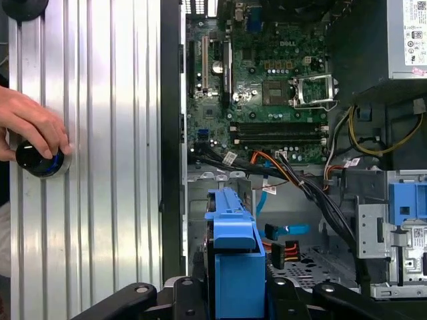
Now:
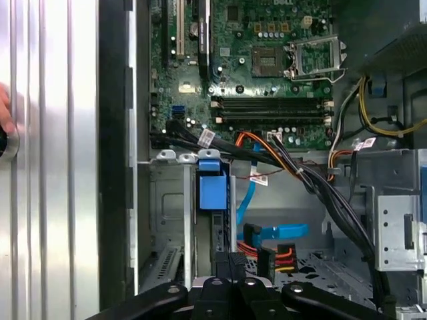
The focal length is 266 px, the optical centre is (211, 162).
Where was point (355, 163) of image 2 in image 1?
[344, 177]
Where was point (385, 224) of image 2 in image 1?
[364, 225]
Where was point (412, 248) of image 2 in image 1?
[383, 242]
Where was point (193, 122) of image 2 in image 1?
[215, 142]
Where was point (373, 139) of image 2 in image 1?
[358, 159]
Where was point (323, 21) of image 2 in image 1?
[320, 60]
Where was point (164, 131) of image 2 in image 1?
[192, 150]
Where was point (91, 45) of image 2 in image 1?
[130, 77]
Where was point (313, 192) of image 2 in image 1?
[312, 199]
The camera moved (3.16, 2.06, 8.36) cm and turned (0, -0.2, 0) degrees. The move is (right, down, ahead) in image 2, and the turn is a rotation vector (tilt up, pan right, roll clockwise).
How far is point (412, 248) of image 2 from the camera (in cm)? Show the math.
Same point in image 1: (383, 242)
Lens distortion: small
Corrected for the turn = (383, 242) rotated by (0, 0.2, 0) degrees = (384, 242)
Shift in x = 384 − 412 = -28 px
Pixels from centre = 384 − 211 = 173 px
Depth = (focal length × move right − pixels from centre × move ahead) ÷ shift = (266 × 3.16 − 173 × 8.36) ÷ (-28) = (840.56 − 1446.28) ÷ (-28) = -605.72 ÷ (-28) = 21.6 cm
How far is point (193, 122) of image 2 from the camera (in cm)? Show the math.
Same point in image 1: (215, 142)
Lens distortion: small
Corrected for the turn = (215, 142) rotated by (0, 0.2, 0) degrees = (216, 142)
Shift in x = 216 − 193 = 23 px
Pixels from centre = 216 − 211 = 5 px
Depth = (focal length × move right − pixels from centre × move ahead) ÷ shift = (266 × 3.16 − 5 × 8.36) ÷ 23 = (840.56 − 41.8) ÷ 23 = 798.76 ÷ 23 = 34.7 cm
